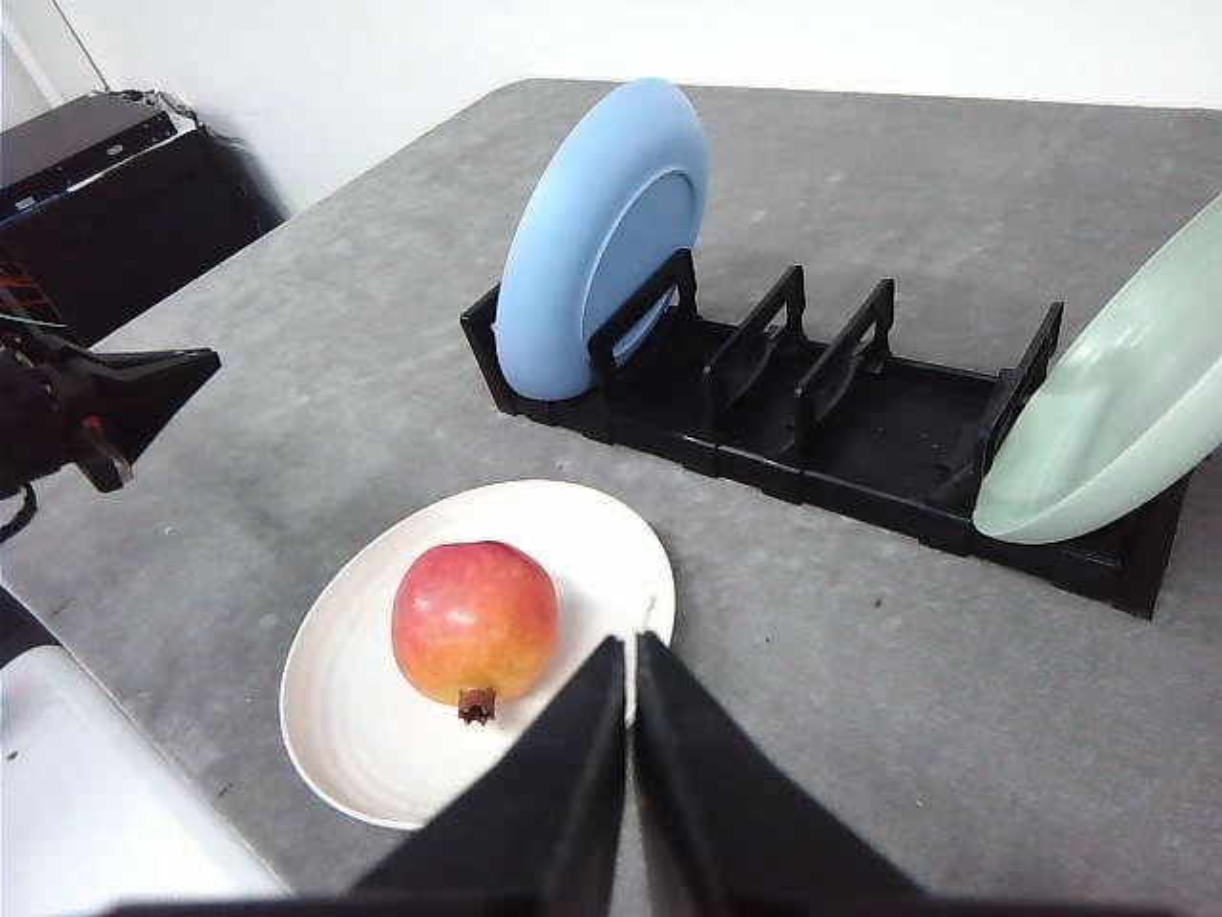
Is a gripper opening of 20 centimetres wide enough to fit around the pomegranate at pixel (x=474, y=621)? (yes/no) yes
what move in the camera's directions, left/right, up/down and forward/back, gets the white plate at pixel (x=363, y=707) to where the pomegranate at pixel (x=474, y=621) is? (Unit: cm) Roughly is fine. 6 centimetres to the right, 5 centimetres up, 5 centimetres back
